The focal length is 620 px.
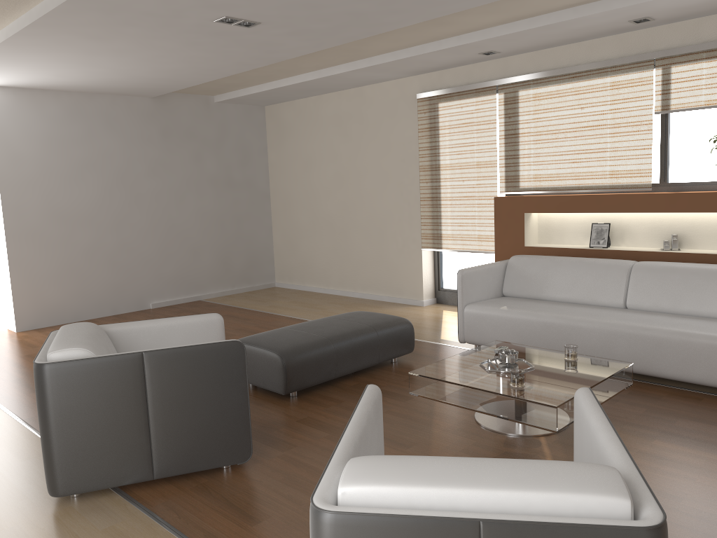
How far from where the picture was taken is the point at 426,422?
3.56m

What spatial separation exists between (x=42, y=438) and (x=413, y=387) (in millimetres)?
1869

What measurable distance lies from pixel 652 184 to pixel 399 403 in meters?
3.08

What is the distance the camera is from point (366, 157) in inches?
288

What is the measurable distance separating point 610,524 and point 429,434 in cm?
218

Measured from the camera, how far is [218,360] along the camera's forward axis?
9.54ft

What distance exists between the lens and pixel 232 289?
8347mm

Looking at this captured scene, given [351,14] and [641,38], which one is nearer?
[351,14]

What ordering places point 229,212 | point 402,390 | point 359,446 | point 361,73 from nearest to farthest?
1. point 359,446
2. point 402,390
3. point 361,73
4. point 229,212

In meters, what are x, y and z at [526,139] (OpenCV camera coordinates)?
(1.57, -1.21, 5.81)

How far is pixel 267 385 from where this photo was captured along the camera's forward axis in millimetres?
4074

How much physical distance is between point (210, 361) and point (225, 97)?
221 inches

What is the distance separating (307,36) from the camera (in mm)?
4741

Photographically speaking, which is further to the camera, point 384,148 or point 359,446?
point 384,148

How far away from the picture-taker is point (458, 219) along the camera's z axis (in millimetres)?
6458

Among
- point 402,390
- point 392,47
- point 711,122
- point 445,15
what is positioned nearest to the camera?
point 402,390

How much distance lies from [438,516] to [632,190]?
4.58 meters

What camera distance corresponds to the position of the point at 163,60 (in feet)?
17.7

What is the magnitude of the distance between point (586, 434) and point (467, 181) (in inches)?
185

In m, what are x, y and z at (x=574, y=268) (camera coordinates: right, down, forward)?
(1.72, 0.00, 4.95)

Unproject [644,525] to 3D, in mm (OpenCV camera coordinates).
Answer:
(567, 509, 1230)

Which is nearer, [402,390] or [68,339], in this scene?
[68,339]

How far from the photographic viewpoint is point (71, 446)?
2.72m
